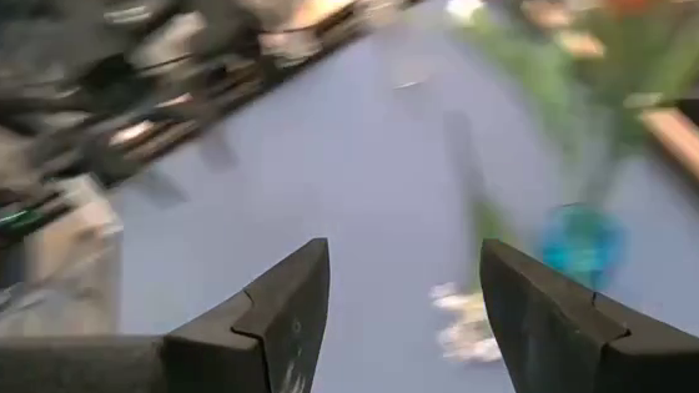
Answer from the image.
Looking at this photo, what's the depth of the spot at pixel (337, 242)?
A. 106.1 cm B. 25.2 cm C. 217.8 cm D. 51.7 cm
D. 51.7 cm
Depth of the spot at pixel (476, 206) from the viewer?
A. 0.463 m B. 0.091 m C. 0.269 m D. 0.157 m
A. 0.463 m
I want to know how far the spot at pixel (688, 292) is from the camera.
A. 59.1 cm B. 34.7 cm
B. 34.7 cm
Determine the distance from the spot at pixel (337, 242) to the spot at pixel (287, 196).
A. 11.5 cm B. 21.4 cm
A. 11.5 cm
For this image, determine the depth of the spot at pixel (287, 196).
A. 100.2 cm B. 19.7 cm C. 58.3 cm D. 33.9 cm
C. 58.3 cm
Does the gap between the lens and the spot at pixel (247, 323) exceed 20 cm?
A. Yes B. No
B. No
